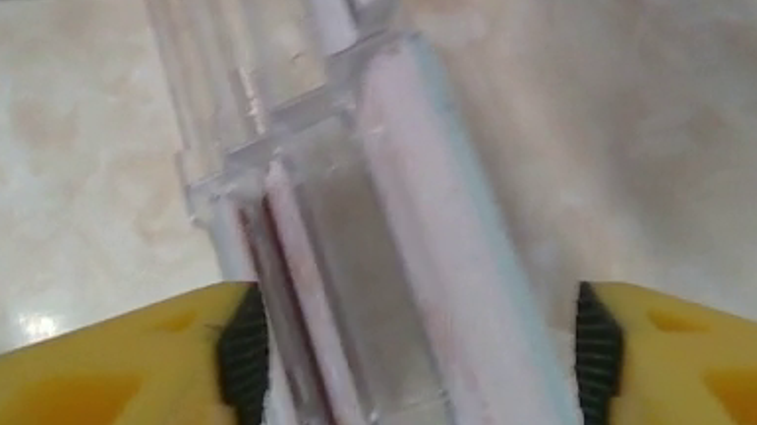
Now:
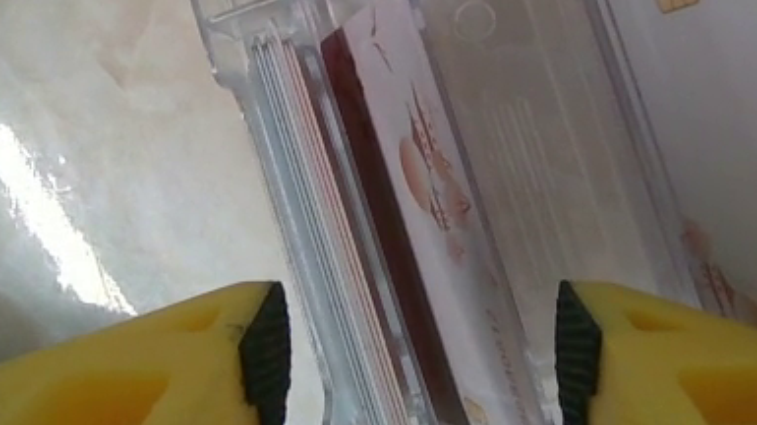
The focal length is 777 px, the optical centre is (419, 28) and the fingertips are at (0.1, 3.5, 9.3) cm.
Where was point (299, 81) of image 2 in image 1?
[237, 216]
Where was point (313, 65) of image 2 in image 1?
[251, 212]
